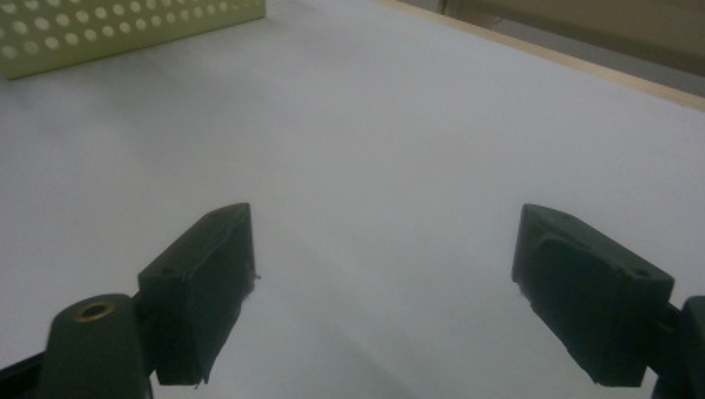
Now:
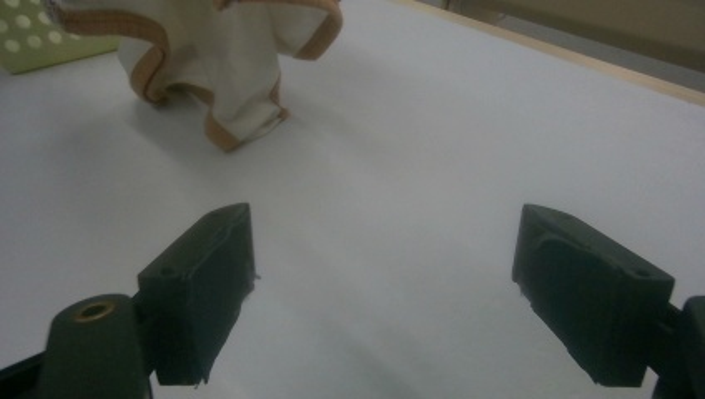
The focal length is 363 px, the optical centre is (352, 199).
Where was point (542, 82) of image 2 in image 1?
[538, 84]
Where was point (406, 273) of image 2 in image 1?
[405, 274]
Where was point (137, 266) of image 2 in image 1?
[135, 270]
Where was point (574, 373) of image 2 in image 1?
[574, 371]
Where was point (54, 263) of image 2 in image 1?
[51, 267]
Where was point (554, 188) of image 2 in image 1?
[551, 189]
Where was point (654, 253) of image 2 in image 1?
[651, 252]
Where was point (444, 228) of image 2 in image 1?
[443, 229]
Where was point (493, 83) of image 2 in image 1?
[489, 86]
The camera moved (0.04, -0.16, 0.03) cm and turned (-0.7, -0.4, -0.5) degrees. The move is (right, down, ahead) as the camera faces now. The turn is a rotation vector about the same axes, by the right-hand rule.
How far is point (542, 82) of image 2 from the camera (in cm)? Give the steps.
Match in image 1: (538, 84)
Lens distortion: small
Corrected for the turn = (538, 84) rotated by (0.7, 0.4, 0.5) degrees = (543, 80)
Disparity in y = 80 - 82 = -2 px, too small to triangulate
Estimated depth ~ 34.1 cm
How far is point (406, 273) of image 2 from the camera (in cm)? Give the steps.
Match in image 1: (405, 274)
Lens distortion: small
Corrected for the turn = (405, 274) rotated by (0.7, 0.4, 0.5) degrees = (407, 270)
Disparity in y = 270 - 273 = -3 px, too small to triangulate
Estimated depth ~ 18.1 cm
